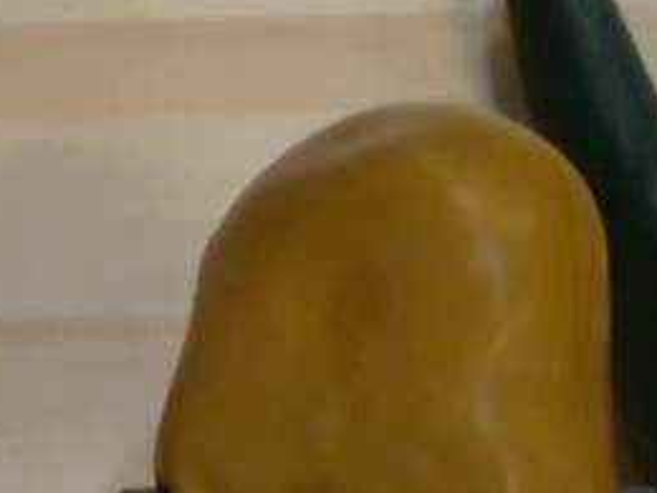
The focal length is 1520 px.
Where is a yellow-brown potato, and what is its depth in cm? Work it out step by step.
Pixel: (387, 453)
Endpoints: (157, 453), (610, 453)
Span in pixels = 610 - 157 = 453 px
Physical span ≈ 5.0 cm
Distance = focal length · physical span / span in pixels = 1520 · 5.0 / 453 = 16.8 cm
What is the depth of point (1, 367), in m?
0.300
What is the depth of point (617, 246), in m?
0.280
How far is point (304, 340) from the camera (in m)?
0.167
